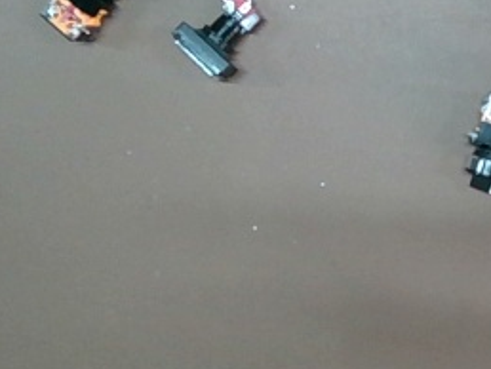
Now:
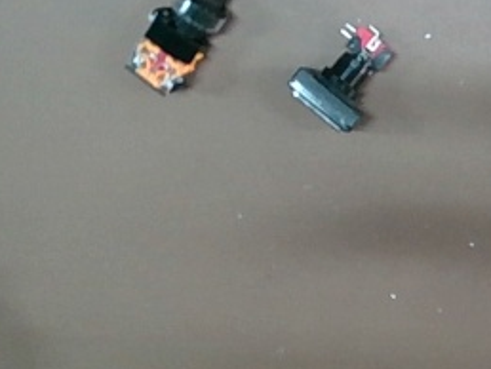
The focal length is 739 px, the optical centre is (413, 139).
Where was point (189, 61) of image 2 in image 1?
[94, 15]
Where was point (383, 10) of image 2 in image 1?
out of view
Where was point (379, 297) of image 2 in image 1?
[243, 227]
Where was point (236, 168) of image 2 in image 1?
[129, 110]
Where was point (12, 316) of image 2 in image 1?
out of view
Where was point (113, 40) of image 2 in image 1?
out of view
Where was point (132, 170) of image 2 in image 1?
[41, 108]
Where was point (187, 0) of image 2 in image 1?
out of view
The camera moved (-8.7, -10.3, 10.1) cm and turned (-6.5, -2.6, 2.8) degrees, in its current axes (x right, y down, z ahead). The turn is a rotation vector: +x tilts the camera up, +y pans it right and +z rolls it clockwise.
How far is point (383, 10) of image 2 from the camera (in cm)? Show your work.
In image 1: out of view, so can't triangulate
Depth by eye ~ 47.8 cm
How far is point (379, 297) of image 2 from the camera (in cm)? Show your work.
In image 1: (243, 227)
Lens distortion: small
With the camera's turn undone = (243, 227) rotated by (6.5, 2.6, -2.8) degrees = (282, 150)
Disparity in y = 150 - 297 = -147 px
Pixels from centre = 150 - 139 = 11 px
Depth = (focal length * move down - pixels from centre * move ahead) / disparity = (739 * (-10.3) - 11 * 10.1) / (-147) = (-7611.7 - 111.1) / (-147) = -7722.8 / (-147) = 52.5 cm
